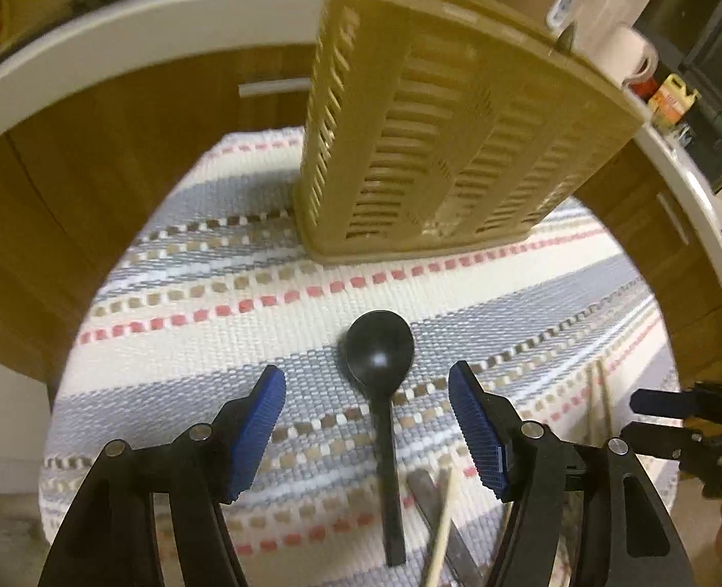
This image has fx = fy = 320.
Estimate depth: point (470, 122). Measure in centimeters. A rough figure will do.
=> 10 centimeters
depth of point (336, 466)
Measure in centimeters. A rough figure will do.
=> 14 centimeters
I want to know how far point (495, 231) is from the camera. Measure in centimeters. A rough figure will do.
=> 20 centimeters
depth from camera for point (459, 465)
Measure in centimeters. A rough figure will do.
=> 15 centimeters
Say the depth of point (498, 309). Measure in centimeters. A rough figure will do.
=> 20 centimeters
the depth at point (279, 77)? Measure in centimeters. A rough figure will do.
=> 22 centimeters
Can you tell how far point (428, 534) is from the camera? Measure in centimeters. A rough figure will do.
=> 13 centimeters
